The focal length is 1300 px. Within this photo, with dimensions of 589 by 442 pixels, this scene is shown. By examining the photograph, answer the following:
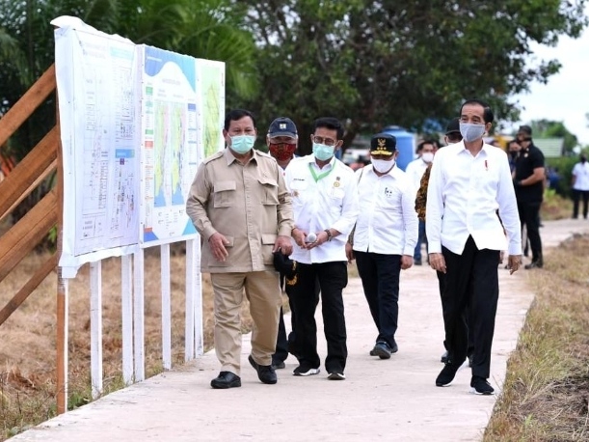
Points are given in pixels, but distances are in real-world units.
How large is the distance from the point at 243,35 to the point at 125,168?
12.3 metres

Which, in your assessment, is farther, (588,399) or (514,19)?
(514,19)

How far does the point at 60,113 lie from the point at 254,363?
2472 millimetres

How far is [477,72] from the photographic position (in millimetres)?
28529

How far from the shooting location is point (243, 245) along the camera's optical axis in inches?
344

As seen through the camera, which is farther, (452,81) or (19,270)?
(452,81)

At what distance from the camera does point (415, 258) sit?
62.6ft

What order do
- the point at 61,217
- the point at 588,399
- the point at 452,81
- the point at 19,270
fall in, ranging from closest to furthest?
1. the point at 61,217
2. the point at 588,399
3. the point at 19,270
4. the point at 452,81

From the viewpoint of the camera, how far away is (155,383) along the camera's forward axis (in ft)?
29.5

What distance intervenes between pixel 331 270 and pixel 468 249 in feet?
4.11

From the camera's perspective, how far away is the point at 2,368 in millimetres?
11162

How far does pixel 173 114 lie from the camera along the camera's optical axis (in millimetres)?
9814

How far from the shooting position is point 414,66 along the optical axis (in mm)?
27003

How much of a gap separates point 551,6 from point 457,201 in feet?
63.5

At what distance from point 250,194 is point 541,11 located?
1985cm

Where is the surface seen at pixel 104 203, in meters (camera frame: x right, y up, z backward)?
(-1.23, 0.12, -8.44)

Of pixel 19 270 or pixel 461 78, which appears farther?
pixel 461 78

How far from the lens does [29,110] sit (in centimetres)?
807

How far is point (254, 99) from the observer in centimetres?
2587

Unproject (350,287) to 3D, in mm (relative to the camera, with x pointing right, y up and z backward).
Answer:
(701, -827, -16302)

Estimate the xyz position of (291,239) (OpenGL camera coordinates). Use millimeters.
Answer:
(-20, -132, -9149)

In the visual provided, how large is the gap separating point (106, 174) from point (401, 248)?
122 inches

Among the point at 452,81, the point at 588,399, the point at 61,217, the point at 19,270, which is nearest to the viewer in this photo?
the point at 61,217
